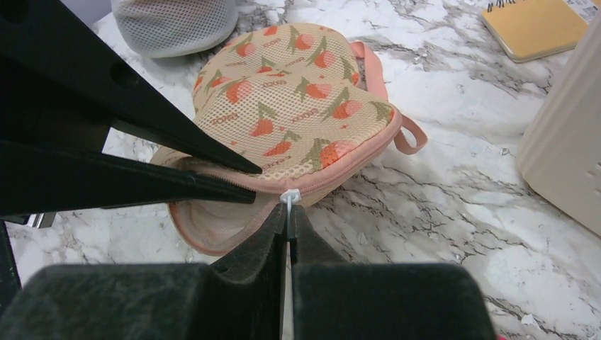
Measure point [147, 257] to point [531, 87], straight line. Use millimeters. About 400 millimeters, straight-line.
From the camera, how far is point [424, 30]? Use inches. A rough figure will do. Roughly 14 inches.
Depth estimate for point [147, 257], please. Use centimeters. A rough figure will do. It's about 29 centimeters away.
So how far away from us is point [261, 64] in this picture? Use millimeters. I'd estimate 287 millimeters.
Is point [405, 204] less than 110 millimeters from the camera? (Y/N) N.
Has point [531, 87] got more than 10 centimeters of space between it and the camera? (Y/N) Y.
